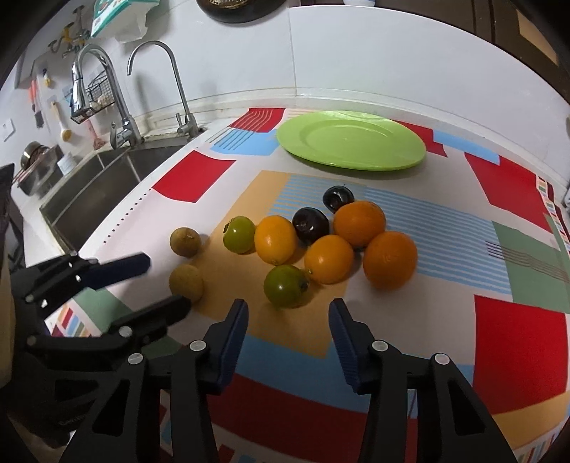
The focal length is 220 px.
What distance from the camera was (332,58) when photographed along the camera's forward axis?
0.936 feet

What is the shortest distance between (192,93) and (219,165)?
34.7 cm

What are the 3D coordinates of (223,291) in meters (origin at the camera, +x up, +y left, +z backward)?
(-0.034, 0.048, -0.156)

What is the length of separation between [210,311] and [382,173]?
0.233m

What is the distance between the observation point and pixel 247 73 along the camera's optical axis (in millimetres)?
356

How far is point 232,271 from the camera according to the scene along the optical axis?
166 mm

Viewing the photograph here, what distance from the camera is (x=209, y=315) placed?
0.143 meters

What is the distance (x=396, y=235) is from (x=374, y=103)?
335 millimetres

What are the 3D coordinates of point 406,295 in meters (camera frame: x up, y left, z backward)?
(-0.037, -0.085, -0.139)

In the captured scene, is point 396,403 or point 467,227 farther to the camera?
point 467,227

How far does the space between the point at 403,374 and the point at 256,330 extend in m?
0.099

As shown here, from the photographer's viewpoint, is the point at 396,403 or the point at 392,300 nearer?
the point at 396,403

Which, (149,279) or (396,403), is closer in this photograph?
(396,403)

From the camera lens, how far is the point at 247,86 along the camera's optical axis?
0.382 meters

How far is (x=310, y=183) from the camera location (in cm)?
23.1

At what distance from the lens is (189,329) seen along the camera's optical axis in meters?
0.137

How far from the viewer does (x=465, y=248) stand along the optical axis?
0.157 meters

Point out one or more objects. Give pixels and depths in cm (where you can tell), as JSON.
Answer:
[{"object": "brown fruit", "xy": [186, 281], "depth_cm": 14.0}, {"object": "steel sink", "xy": [103, 178]}]
